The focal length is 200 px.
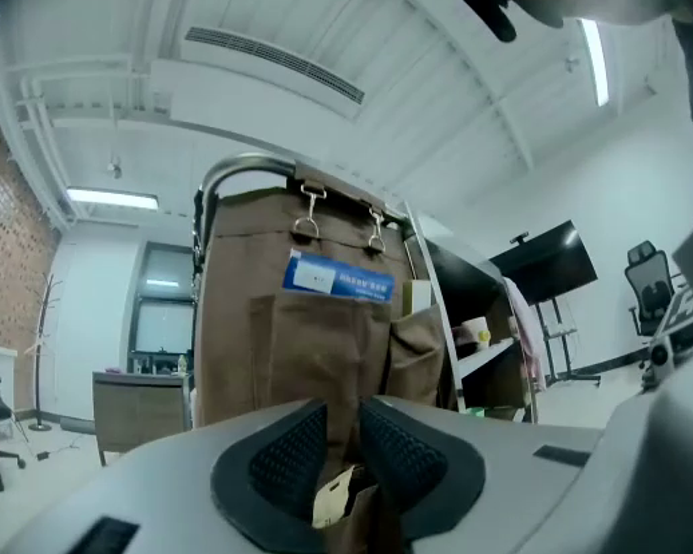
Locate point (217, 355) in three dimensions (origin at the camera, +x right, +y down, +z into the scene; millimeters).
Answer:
(-114, 67, 151)

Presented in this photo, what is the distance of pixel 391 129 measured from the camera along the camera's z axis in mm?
2005

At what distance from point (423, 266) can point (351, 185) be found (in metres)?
0.171

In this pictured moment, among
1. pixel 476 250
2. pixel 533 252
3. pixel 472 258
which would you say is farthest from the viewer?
pixel 533 252

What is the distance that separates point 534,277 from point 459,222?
5.474 ft

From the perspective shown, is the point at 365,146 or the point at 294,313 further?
the point at 365,146

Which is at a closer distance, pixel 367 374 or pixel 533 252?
pixel 367 374

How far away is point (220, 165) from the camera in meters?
0.203

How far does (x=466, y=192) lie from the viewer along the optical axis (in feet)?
9.866

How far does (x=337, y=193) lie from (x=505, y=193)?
3.924 metres

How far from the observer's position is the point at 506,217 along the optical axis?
2.723m

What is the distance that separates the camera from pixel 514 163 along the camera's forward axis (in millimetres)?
2384

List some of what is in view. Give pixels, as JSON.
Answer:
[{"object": "cream tag", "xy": [333, 494]}]

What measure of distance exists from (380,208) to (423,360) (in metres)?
0.225

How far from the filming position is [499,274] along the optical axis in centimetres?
80.5

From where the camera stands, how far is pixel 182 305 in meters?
2.512

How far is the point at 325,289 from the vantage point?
173 millimetres

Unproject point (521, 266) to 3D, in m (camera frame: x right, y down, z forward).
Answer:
(2.282, -0.174, 2.170)
